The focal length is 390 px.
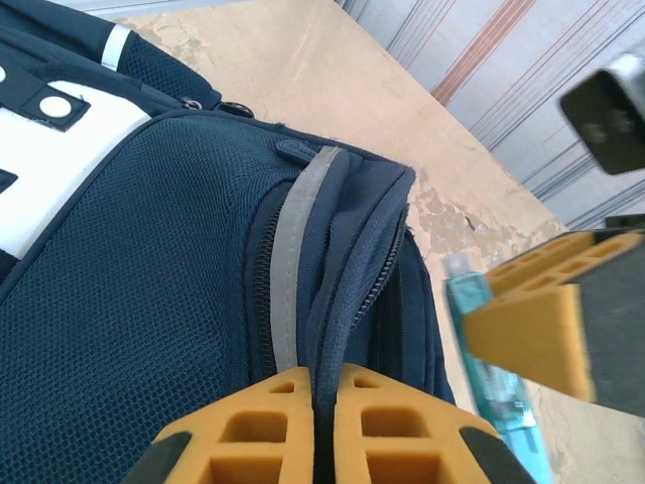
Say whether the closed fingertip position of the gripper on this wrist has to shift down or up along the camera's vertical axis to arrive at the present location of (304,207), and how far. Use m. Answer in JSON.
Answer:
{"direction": "up", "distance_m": 0.043}

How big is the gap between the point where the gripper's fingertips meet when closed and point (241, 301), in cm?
4.2

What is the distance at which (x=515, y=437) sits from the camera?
13.3cm

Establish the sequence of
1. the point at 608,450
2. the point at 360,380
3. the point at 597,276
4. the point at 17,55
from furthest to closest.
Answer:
1. the point at 608,450
2. the point at 17,55
3. the point at 597,276
4. the point at 360,380

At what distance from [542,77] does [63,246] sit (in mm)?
609

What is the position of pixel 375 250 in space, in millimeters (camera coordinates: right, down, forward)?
(13, 3, 92)

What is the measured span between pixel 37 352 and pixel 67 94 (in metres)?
0.147

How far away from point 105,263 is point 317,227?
90 millimetres

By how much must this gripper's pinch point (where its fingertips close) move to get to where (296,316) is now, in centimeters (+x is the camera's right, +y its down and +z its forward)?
(-0.6, -1.4, 0.8)

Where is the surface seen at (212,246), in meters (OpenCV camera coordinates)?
(-0.039, 0.003, 0.143)

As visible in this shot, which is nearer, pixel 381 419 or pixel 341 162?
pixel 381 419

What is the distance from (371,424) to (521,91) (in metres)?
0.619

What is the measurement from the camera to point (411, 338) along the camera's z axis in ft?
0.436

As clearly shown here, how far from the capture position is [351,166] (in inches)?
4.82

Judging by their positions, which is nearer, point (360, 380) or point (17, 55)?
point (360, 380)

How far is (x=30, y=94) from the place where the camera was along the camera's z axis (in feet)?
0.660

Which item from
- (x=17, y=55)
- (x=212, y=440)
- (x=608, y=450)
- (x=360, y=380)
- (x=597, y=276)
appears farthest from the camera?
(x=608, y=450)

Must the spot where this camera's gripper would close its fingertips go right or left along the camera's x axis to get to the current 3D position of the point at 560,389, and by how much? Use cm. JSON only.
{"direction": "right", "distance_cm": 7.0}

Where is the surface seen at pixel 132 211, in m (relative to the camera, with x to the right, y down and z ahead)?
(-0.075, -0.011, 0.158)

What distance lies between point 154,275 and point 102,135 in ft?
0.332

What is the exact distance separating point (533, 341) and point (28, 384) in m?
0.158

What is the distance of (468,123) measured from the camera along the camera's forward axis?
0.631 m

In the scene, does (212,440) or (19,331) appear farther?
(19,331)

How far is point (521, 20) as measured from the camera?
523 mm

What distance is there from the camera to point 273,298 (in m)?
0.110

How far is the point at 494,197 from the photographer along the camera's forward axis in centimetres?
50.7

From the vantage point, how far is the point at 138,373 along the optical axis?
0.401ft
